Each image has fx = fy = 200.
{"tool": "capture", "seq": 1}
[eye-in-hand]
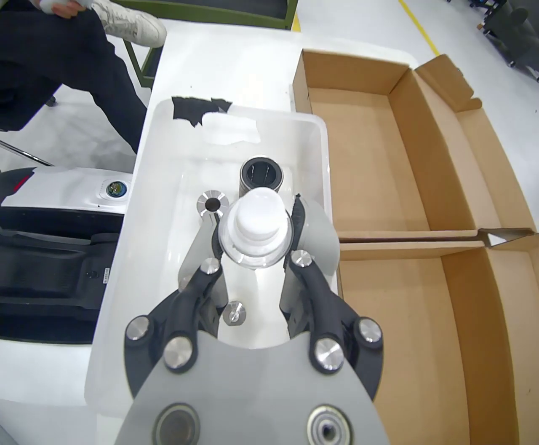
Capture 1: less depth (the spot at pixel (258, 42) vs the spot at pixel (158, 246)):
The spot at pixel (158, 246).
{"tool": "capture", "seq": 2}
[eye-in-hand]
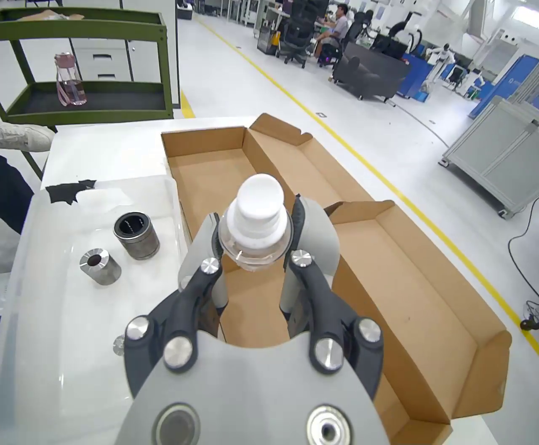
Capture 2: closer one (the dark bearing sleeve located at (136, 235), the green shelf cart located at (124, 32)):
The dark bearing sleeve.
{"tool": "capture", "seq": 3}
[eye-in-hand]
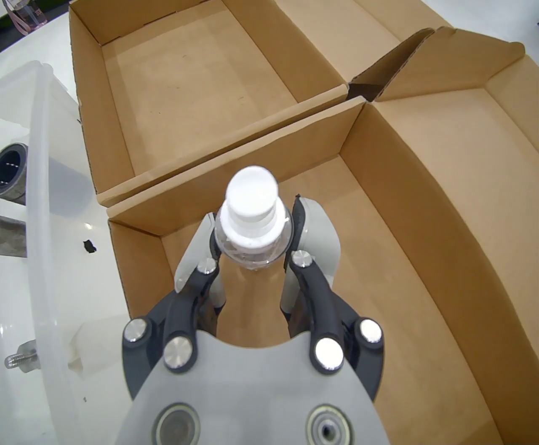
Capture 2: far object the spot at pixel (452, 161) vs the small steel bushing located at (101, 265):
The spot at pixel (452, 161).
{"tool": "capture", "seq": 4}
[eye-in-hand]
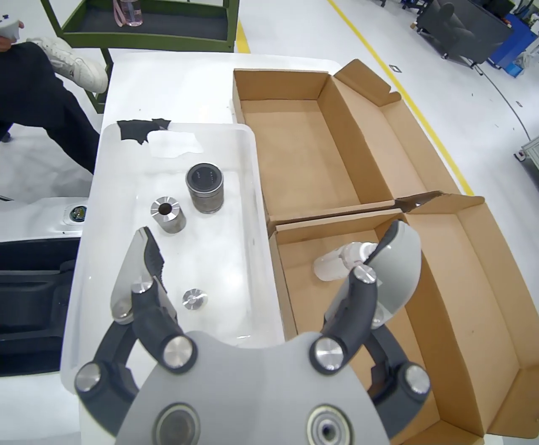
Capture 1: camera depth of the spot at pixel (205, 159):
12.2 inches.
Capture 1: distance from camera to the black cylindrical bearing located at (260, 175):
9.9 inches.
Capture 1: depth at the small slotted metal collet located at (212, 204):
9.4 inches.
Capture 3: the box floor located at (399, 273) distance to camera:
6.8 inches.
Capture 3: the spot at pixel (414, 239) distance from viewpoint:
6.4 inches.
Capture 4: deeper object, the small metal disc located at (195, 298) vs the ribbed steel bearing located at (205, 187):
The ribbed steel bearing.
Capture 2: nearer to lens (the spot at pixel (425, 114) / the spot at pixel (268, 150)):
The spot at pixel (268, 150).
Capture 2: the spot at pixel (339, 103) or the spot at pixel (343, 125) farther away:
The spot at pixel (339, 103).
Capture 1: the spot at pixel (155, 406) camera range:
1.8 inches.
